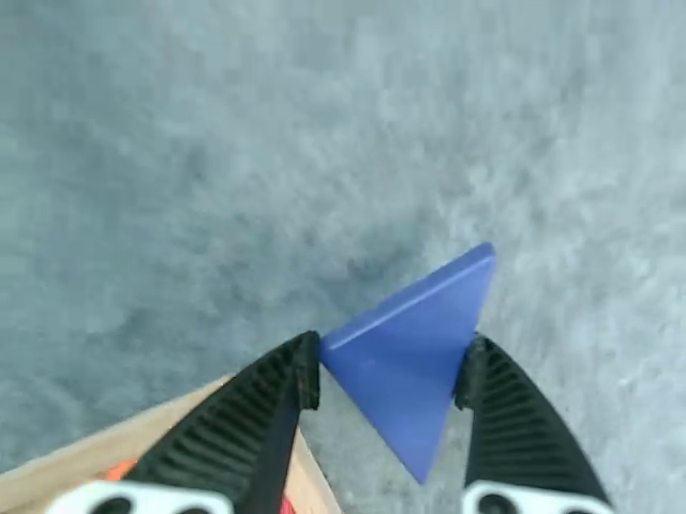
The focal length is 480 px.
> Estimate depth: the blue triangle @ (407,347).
~0.117 metres.
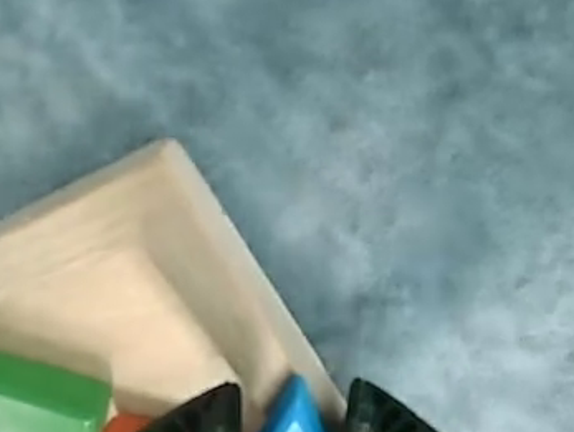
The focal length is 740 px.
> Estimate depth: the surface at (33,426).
~0.127 metres.
